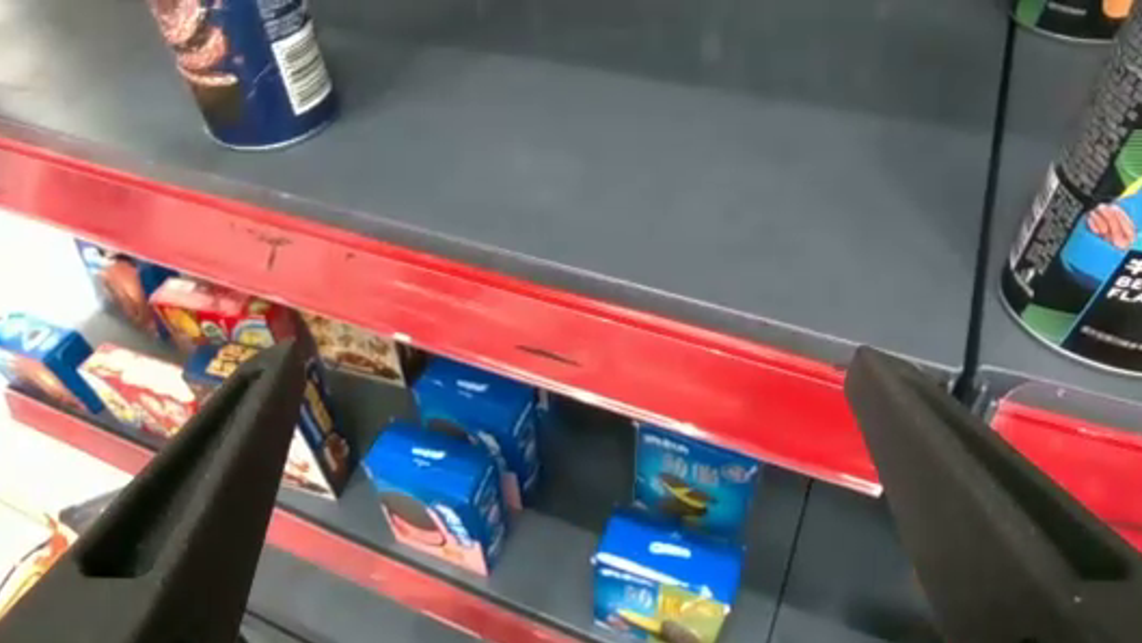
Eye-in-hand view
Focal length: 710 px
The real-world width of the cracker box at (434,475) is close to 121 mm.
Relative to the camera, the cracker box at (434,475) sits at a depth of 536 mm.
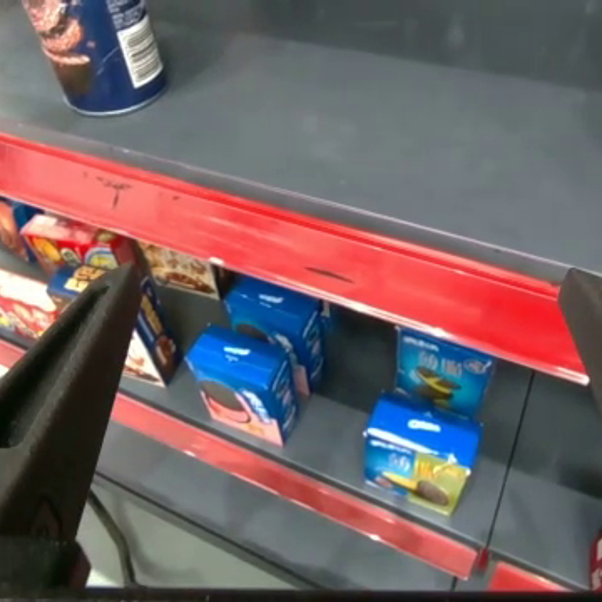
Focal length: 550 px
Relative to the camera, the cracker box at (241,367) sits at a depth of 536 mm.
